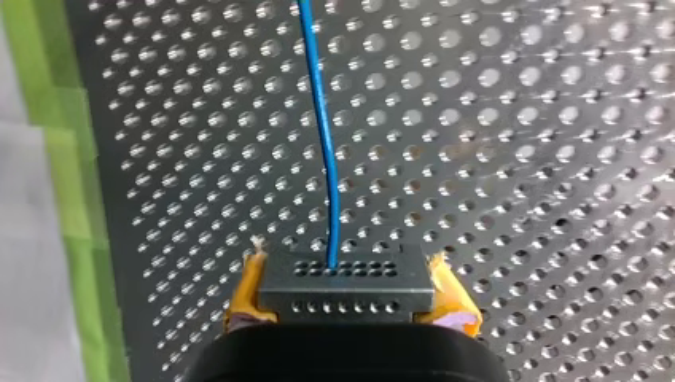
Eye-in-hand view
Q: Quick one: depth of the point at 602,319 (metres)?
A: Roughly 0.277 metres
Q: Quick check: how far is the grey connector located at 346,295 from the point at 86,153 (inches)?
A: Roughly 11.2 inches
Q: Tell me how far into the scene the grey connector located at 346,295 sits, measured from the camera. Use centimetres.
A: Roughly 10.8 centimetres
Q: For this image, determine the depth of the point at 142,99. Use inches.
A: Roughly 12.0 inches
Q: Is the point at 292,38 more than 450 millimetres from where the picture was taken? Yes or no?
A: No
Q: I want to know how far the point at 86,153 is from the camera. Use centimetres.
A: Roughly 32.8 centimetres
